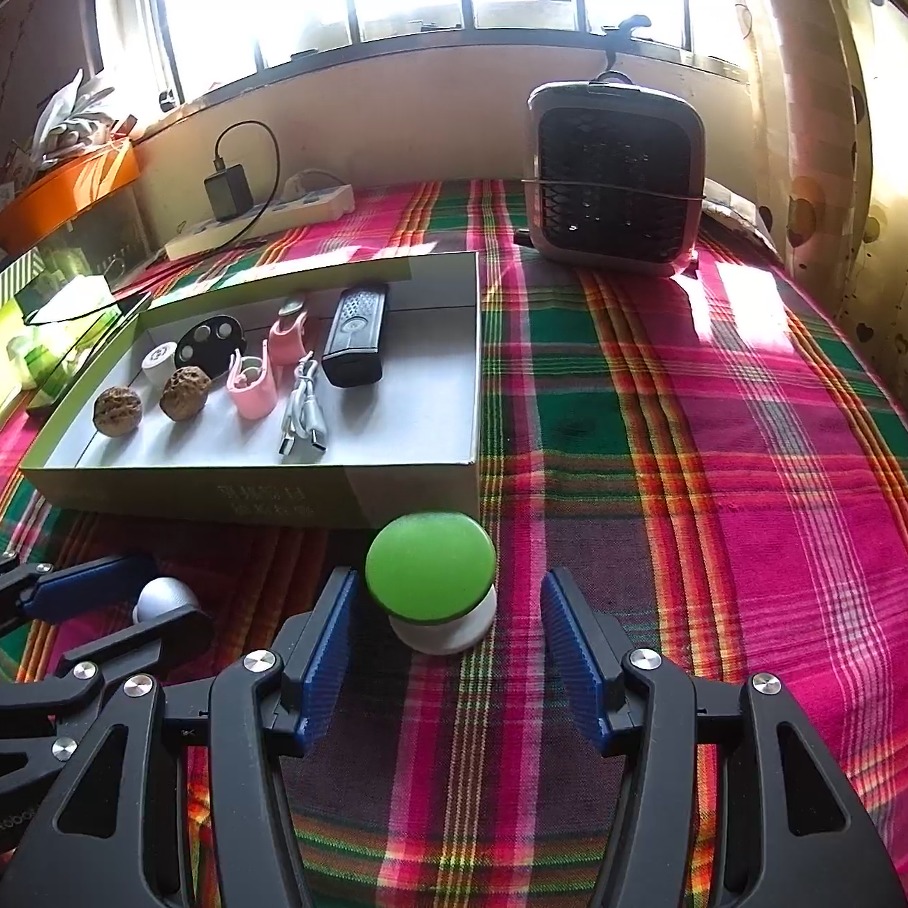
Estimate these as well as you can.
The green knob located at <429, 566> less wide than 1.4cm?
No
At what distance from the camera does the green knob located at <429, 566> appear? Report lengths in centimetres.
11cm
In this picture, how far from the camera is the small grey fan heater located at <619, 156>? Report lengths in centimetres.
19cm
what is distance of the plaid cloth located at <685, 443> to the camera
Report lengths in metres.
0.16m
